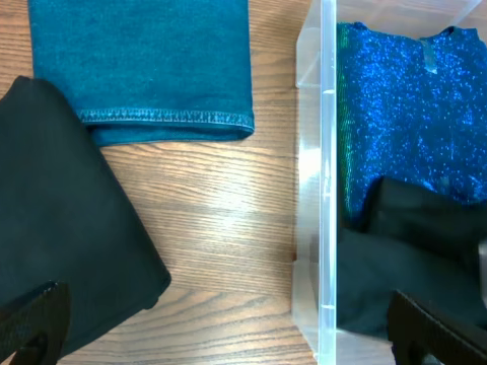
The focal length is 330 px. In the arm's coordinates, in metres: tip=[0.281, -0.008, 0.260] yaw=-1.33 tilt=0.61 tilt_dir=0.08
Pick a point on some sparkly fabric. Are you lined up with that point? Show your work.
Sparkly fabric: pixel (425, 136)
Going straight down, the gripper lands at: (198, 248)
Offset right in the picture ≈ 0.240 m
Offset up in the picture ≈ 0.123 m
Picture right, in the arm's axes = (cos(yaw), sin(yaw)) = (cos(-1.33), sin(-1.33)) = (0.238, -0.971)
Picture up, in the arm's axes = (-sin(yaw), cos(yaw)) = (0.971, 0.238)
Move = offset right × picture right + offset up × picture up = 0.240 × (0.238, -0.971) + 0.123 × (0.971, 0.238) = (0.177, -0.204) m
New position = tip + move = (0.281, -0.008) + (0.177, -0.204) = (0.458, -0.212) m
Length of the move = √(0.177² + (-0.204)²) = 0.270 m
Lined up (within 0.02 m)? 0.270 ≥ 0.02, so no
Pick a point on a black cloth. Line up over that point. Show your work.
Black cloth: pixel (54, 228)
Going straight down, the gripper lands at: (198, 248)
Offset right in the picture ≈ -0.132 m
Offset up in the picture ≈ 0.019 m
Picture right, in the arm's axes = (cos(yaw), sin(yaw)) = (cos(-1.33), sin(-1.33)) = (0.238, -0.971)
Picture up, in the arm's axes = (-sin(yaw), cos(yaw)) = (0.971, 0.238)
Move = offset right × picture right + offset up × picture up = -0.132 × (0.238, -0.971) + 0.019 × (0.971, 0.238) = (-0.013, 0.133) m
New position = tip + move = (0.281, -0.008) + (-0.013, 0.133) = (0.268, 0.125) m
Length of the move = √((-0.013)² + 0.133²) = 0.134 m
Already lined up (within 0.02 m)? 0.134 ≥ 0.02, so no
